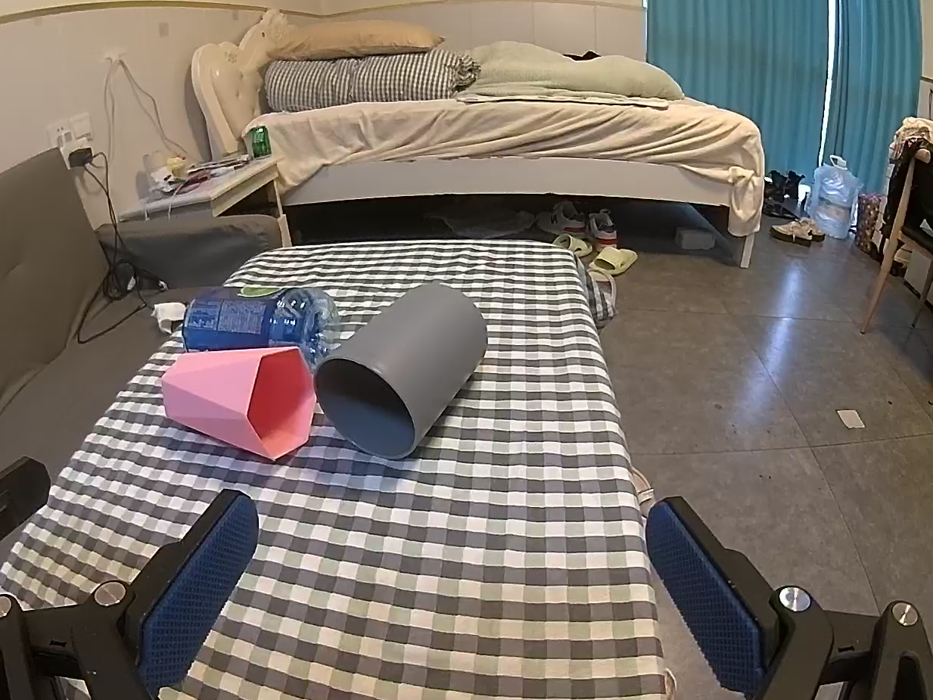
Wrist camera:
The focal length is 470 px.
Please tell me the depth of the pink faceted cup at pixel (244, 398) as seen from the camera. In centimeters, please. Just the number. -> 23.8
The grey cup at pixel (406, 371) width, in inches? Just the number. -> 2.6
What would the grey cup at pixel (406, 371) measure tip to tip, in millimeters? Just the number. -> 118
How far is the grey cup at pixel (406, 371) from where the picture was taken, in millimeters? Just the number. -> 244
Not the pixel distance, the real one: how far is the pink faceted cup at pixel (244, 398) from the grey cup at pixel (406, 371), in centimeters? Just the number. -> 9.2
